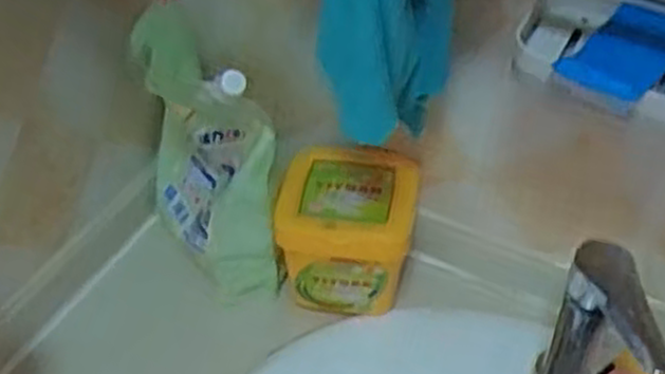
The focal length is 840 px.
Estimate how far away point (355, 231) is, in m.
0.711
